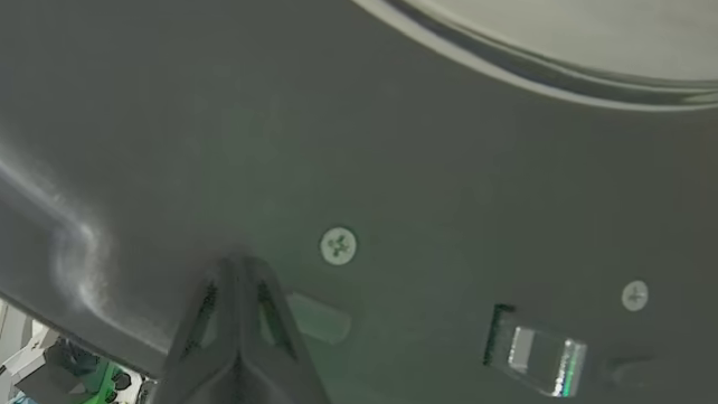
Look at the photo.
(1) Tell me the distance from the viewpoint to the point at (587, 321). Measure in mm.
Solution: about 147 millimeters
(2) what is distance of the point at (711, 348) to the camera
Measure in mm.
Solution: about 166 millimeters
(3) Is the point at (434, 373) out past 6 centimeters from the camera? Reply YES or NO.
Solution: YES
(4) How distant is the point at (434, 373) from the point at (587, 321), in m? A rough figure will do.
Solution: about 0.04 meters
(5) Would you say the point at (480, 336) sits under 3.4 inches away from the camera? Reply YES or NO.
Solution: NO
